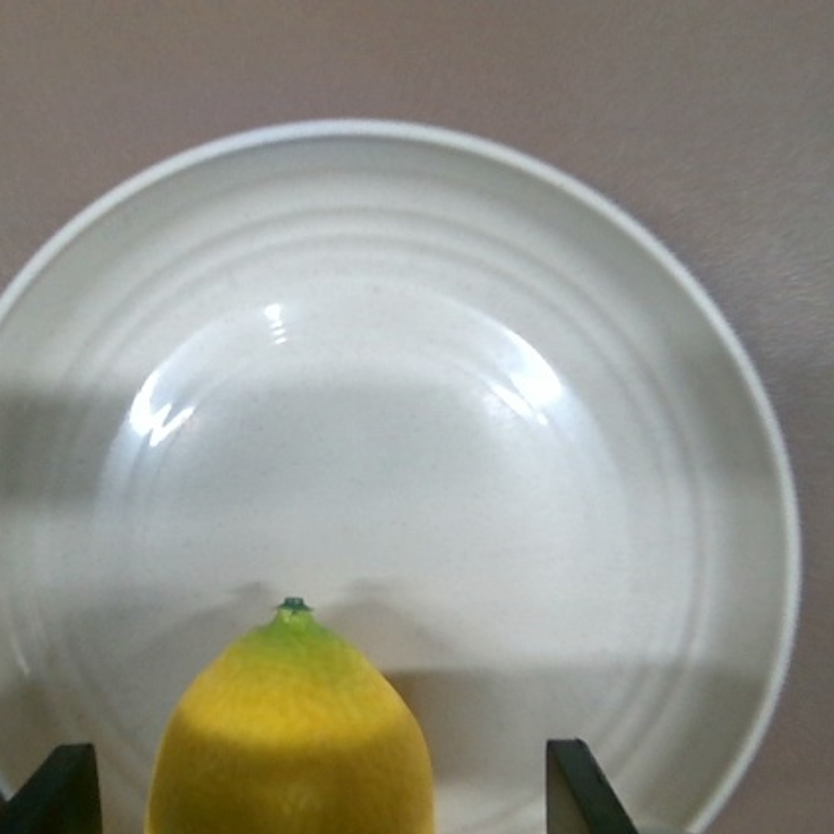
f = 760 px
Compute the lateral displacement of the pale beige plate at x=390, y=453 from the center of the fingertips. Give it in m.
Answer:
0.015 m right
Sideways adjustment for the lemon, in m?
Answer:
0.004 m left
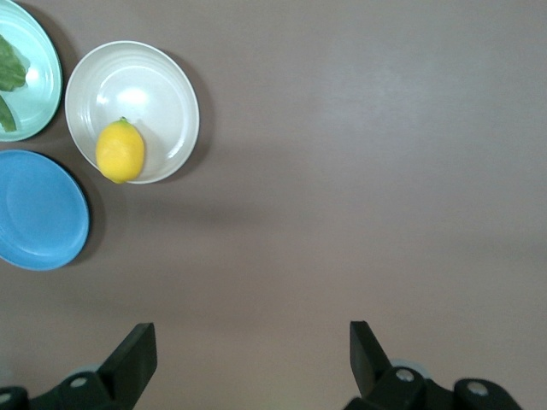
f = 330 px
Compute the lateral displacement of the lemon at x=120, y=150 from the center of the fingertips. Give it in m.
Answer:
0.196 m left
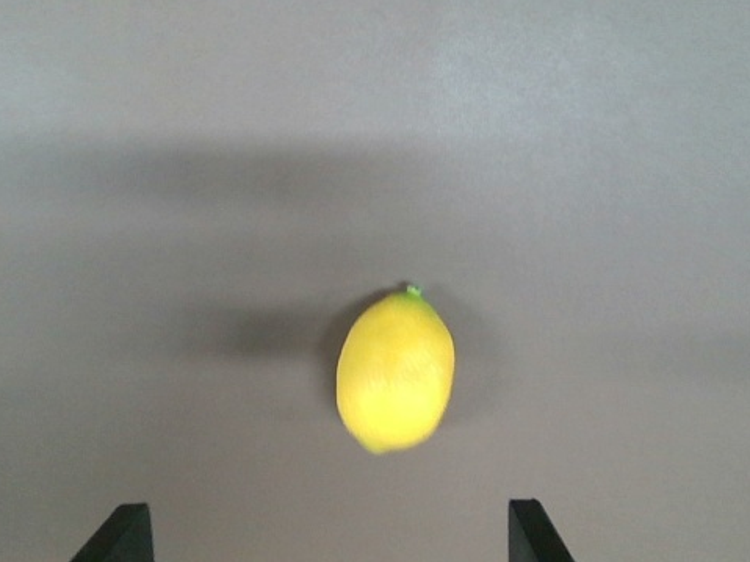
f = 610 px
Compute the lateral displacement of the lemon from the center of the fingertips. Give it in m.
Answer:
0.024 m right
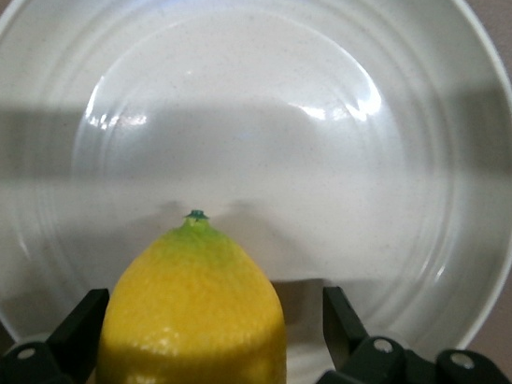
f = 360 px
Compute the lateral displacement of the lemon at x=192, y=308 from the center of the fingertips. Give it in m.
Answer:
0.003 m left
